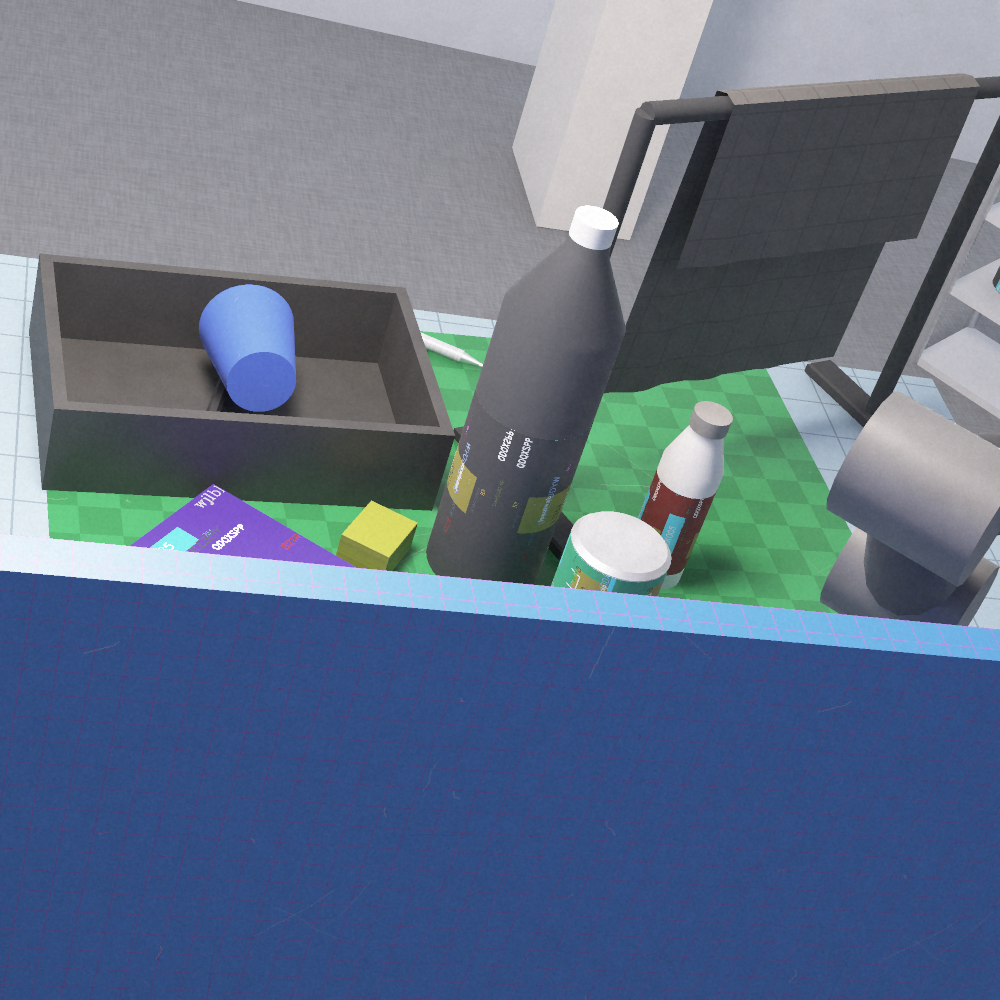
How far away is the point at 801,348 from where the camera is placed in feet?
5.56

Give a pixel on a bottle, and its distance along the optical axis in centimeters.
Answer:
(687, 484), 146.6 centimeters

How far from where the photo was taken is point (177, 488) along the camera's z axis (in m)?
1.46

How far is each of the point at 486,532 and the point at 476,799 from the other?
2.032ft

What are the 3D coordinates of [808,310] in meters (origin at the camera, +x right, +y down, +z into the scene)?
(0.262, -0.161, 1.663)

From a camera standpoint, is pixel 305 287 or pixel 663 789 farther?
pixel 305 287

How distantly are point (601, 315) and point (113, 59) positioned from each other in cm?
235.2

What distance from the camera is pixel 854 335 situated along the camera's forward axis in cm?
337.7

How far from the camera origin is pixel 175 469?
1.45 meters

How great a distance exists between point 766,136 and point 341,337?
40.7 centimetres

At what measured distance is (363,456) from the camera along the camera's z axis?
148.1cm

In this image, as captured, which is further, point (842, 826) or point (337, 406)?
point (337, 406)

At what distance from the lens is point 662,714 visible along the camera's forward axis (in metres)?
0.80

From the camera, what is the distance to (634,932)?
35.03 inches

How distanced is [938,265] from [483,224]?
1.72 metres

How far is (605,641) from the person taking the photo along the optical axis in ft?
2.52

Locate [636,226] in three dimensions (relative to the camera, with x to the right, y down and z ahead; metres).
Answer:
(0.243, -0.487, 3.480)

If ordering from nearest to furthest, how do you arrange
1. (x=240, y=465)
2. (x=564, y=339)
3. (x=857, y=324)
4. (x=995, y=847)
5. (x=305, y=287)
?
(x=995, y=847)
(x=564, y=339)
(x=240, y=465)
(x=305, y=287)
(x=857, y=324)
